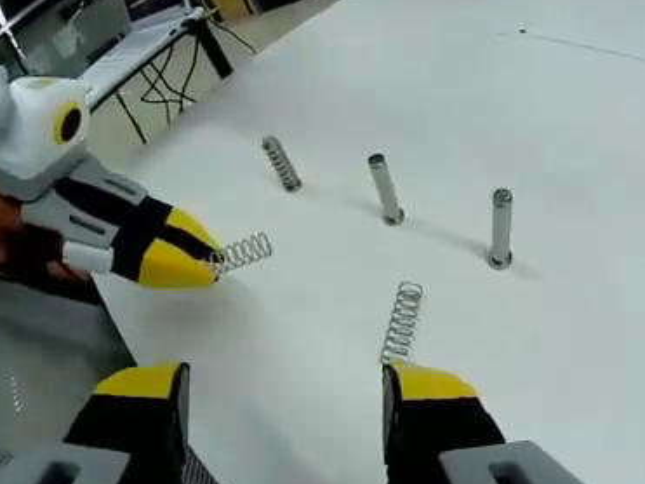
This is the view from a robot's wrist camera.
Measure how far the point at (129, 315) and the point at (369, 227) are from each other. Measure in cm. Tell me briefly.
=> Taking depth into account, the point at (129, 315) and the point at (369, 227) are 23.1 cm apart.
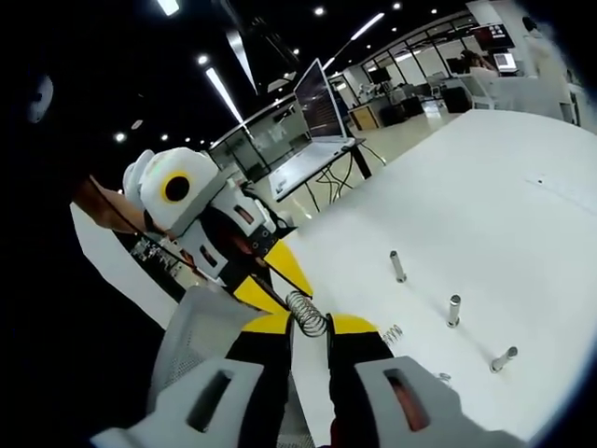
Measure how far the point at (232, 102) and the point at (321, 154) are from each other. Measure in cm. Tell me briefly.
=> Taking depth into account, the point at (232, 102) and the point at (321, 154) are 460.7 cm apart.
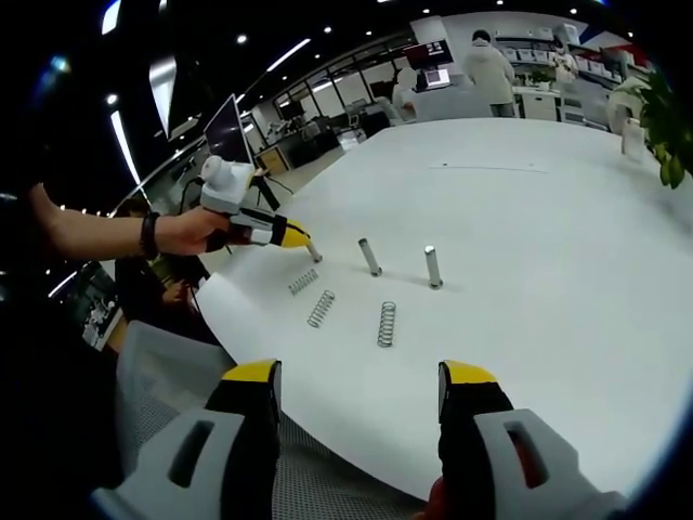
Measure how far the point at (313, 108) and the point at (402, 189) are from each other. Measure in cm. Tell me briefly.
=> Taking depth into account, the point at (313, 108) and the point at (402, 189) are 553.7 cm apart.
